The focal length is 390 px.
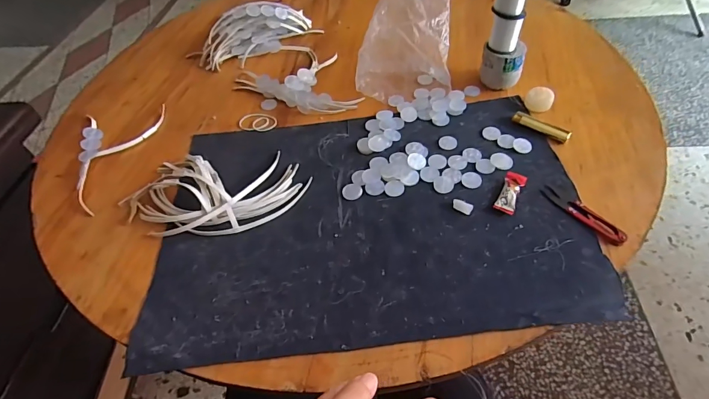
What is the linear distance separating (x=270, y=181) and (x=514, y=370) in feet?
2.777

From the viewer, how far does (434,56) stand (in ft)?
2.032

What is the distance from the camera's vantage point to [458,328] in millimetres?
384

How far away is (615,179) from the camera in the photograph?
1.571 ft

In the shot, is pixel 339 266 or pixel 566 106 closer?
pixel 339 266

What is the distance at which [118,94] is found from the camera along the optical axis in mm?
707

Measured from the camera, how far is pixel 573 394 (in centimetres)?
95.0

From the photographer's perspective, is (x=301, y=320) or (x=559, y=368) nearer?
(x=301, y=320)

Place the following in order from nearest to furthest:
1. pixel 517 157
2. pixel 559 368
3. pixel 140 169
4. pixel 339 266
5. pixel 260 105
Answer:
1. pixel 339 266
2. pixel 517 157
3. pixel 140 169
4. pixel 260 105
5. pixel 559 368

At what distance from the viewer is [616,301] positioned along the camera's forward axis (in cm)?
39.0

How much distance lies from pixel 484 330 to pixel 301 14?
27.23 inches

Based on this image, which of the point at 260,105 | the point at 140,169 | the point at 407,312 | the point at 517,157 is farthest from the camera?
the point at 260,105

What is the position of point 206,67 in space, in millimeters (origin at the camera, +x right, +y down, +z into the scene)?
(-269, -242, 726)

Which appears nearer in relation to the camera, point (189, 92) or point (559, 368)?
point (189, 92)

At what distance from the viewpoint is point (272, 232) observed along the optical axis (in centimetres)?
48.9

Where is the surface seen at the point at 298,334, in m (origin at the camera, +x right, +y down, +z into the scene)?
(-0.055, 0.135, 0.404)

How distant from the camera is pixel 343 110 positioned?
2.029ft

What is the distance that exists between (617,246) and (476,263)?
0.159m

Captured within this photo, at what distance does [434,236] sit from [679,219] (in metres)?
1.204

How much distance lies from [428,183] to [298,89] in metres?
0.285

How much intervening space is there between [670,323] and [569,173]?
2.811 feet

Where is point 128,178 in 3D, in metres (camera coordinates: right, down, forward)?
(-0.310, -0.030, 0.562)

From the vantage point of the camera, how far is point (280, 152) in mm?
568
